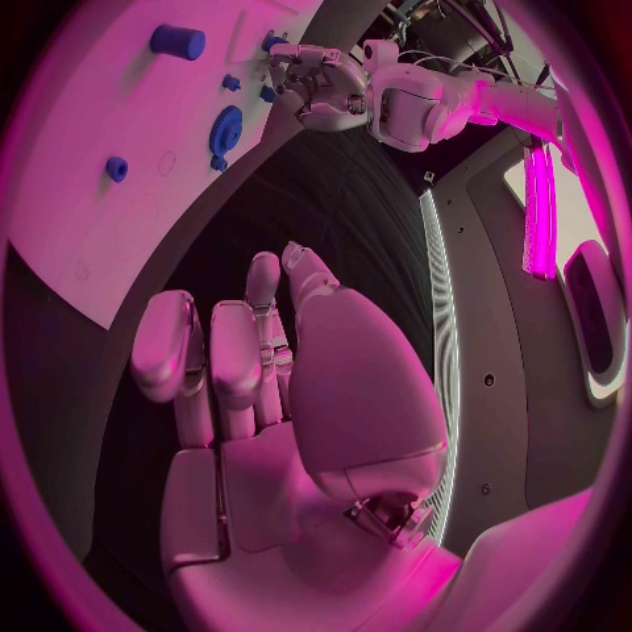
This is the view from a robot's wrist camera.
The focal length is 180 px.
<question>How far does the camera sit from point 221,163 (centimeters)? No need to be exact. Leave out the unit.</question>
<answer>21</answer>
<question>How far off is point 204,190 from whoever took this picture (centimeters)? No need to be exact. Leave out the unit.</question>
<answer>24</answer>
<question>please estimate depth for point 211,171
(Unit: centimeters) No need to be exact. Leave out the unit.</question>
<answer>22</answer>
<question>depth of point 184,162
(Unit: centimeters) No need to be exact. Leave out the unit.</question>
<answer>15</answer>
